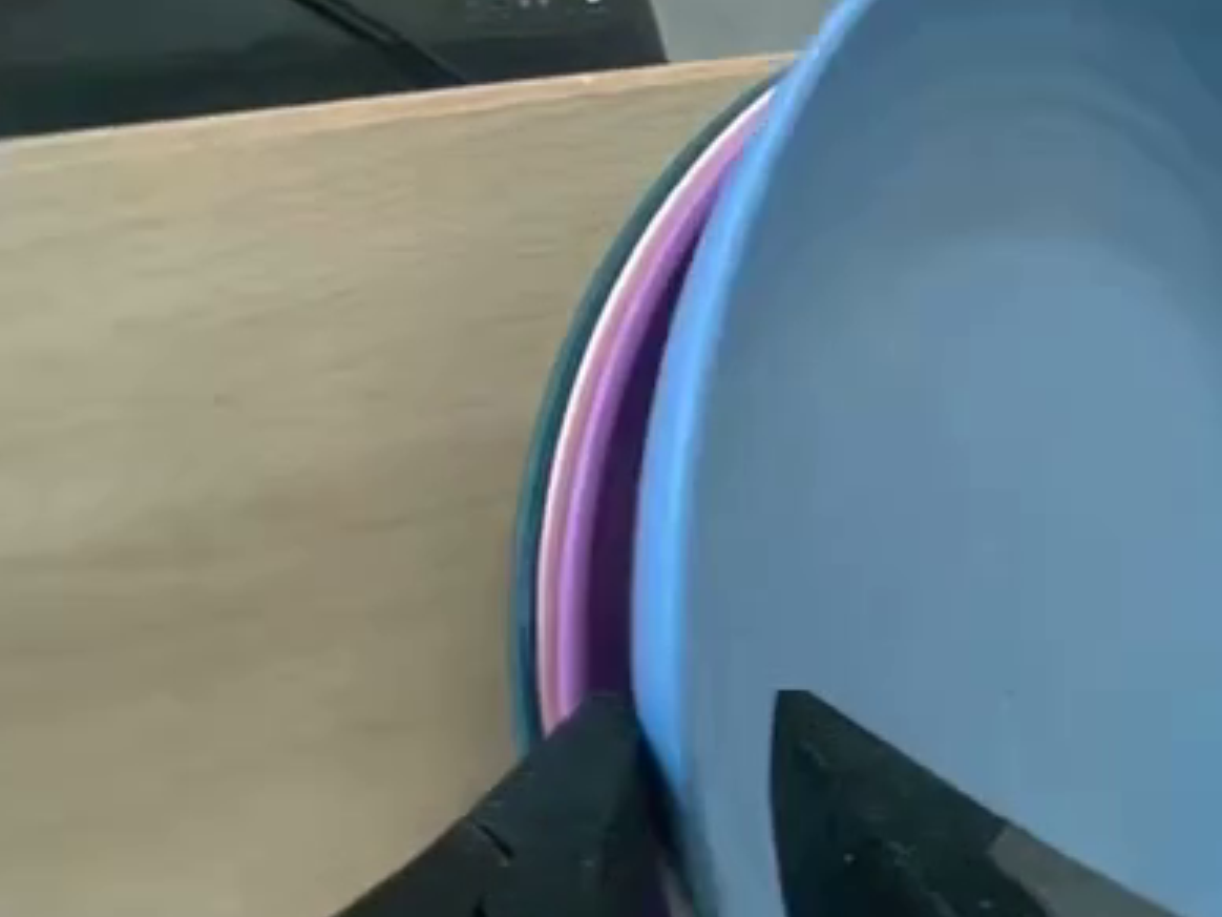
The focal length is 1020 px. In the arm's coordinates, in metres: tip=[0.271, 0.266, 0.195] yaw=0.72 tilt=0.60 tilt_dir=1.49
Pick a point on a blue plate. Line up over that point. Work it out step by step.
Blue plate: at (1091, 426)
Going straight down, the gripper lands at: (523, 699)
Error right in the picture ≈ 0.095 m
Error up in the picture ≈ 0.047 m
Picture right, in the arm's axes = (cos(yaw), sin(yaw)) = (cos(0.72), sin(0.72)) = (0.752, 0.659)
Picture up, in the arm's axes = (-sin(yaw), cos(yaw)) = (-0.659, 0.752)
Move = error right × picture right + error up × picture up = 0.095 × (0.752, 0.659) + 0.047 × (-0.659, 0.752) = (0.040, 0.098) m
New position = tip + move = (0.271, 0.266) + (0.040, 0.098) = (0.311, 0.364) m
Distance to move = √(0.040² + 0.098²) = 0.106 m
Lined up before moving (within 0.02 m)? 0.106 ≥ 0.02, so no
